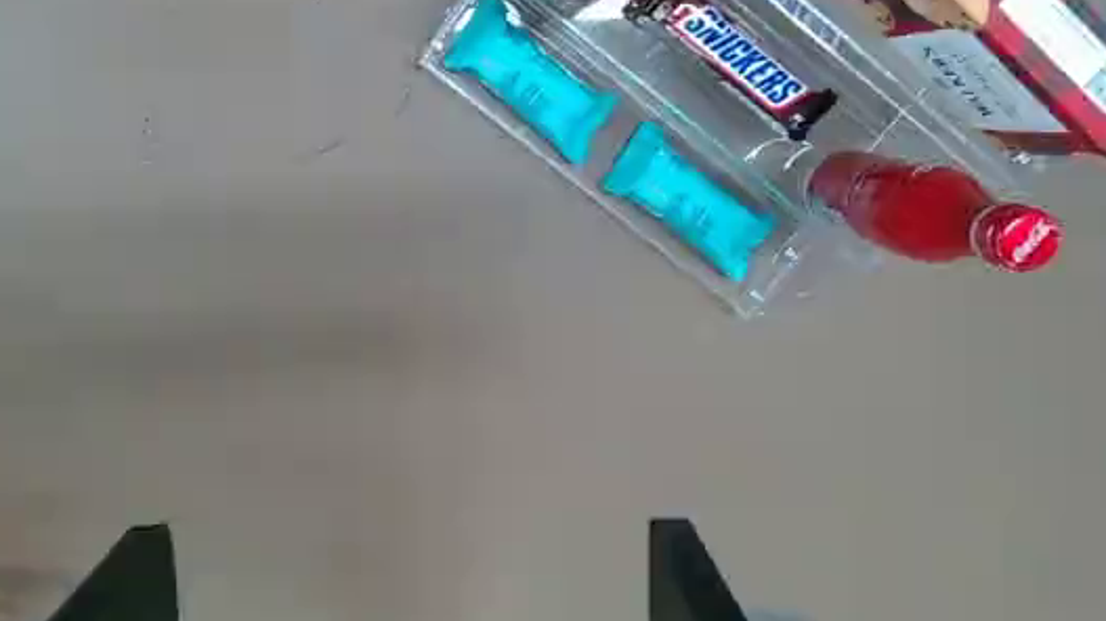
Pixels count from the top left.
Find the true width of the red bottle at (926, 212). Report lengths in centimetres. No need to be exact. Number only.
5
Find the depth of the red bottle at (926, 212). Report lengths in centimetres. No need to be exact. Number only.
41
